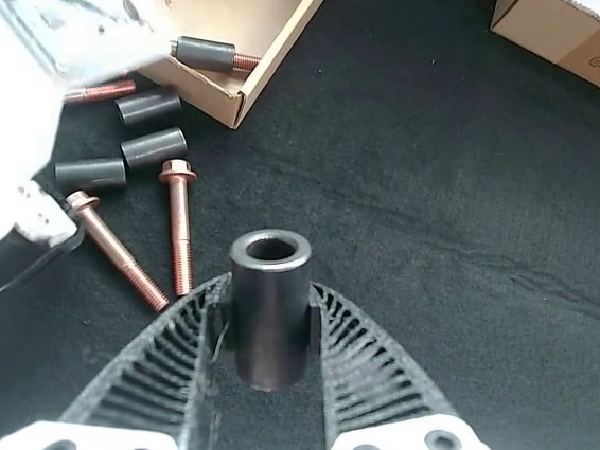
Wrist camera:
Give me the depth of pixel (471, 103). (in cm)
39.2 cm.
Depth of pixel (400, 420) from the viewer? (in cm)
8.8 cm.
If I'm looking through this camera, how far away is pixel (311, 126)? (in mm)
344 mm.
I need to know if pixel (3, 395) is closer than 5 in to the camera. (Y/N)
N.
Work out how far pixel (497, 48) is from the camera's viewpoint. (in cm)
42.3 cm.
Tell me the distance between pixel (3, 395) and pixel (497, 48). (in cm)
44.1 cm.
